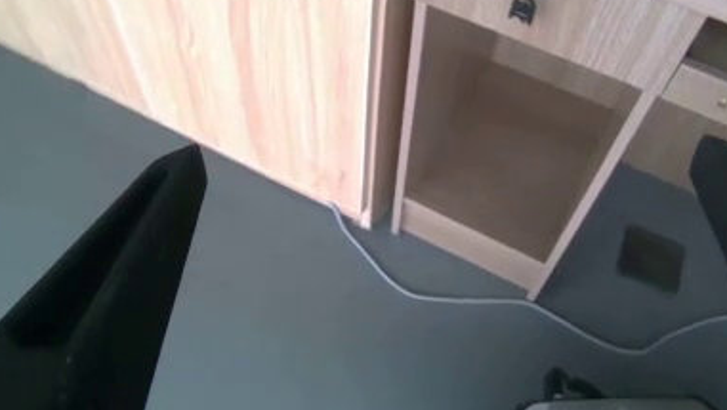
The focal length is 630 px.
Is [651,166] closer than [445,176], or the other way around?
[445,176]

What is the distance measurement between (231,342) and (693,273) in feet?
2.642

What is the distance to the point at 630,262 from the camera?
109.6cm

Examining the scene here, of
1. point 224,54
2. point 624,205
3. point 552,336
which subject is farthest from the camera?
point 624,205

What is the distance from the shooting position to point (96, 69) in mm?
1120

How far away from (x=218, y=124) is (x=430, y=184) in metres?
0.367

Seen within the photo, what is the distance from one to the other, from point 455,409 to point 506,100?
544 mm

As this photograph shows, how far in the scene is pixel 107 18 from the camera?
0.975m

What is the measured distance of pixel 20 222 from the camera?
44.46 inches

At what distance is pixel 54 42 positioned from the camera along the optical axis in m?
1.132

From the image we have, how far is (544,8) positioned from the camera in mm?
588

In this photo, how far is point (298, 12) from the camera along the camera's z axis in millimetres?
748

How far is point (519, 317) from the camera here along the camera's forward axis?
1.042 metres

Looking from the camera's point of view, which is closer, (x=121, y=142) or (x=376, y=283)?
(x=376, y=283)

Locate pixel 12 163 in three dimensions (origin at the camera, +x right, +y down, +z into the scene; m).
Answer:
(-0.662, -0.080, 1.194)

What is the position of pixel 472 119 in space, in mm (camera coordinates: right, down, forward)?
(194, -153, 1102)

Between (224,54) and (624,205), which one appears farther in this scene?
(624,205)

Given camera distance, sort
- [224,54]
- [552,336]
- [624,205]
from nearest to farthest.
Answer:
[224,54]
[552,336]
[624,205]

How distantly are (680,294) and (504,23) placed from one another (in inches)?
27.07

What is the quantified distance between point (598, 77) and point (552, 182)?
0.203 metres

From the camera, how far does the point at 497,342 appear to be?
102.1 centimetres

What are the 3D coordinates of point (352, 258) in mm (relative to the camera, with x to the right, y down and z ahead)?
(-19, 93, 1099)

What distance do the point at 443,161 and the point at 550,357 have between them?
1.200ft
